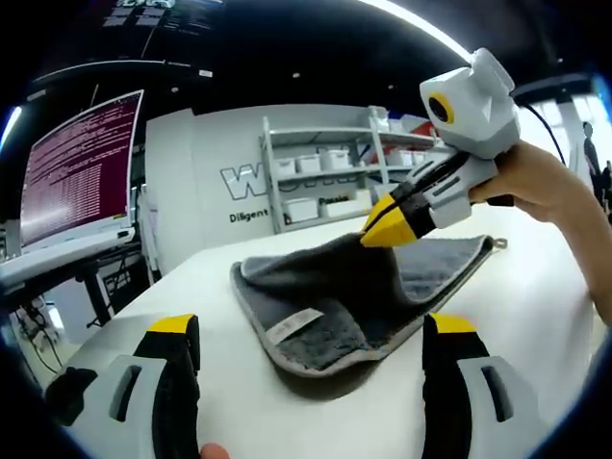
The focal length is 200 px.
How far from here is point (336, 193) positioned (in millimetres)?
3115

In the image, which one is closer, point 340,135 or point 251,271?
point 251,271

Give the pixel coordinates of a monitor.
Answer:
[75,171]

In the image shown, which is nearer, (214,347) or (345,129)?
(214,347)

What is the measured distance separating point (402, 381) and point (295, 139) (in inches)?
109.56

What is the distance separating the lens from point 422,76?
226.0 centimetres

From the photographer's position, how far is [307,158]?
2435 millimetres

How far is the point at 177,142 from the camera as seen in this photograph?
2169mm

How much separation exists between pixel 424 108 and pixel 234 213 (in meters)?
4.398

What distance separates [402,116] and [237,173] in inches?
142.65

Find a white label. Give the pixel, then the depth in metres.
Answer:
[294,328], 0.165 metres

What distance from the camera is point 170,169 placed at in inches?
85.08

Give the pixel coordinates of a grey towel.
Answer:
[329, 286]

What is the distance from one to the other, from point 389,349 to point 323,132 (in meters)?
2.723

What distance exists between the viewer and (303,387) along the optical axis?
0.105 m

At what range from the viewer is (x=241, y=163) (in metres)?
2.663

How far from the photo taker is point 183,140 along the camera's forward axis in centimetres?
219.9

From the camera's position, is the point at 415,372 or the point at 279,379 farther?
the point at 279,379

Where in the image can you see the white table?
[316,412]

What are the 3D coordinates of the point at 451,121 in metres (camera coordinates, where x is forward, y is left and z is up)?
(0.108, -0.109, 0.081)

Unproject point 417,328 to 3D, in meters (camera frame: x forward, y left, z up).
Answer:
(0.136, -0.091, -0.082)
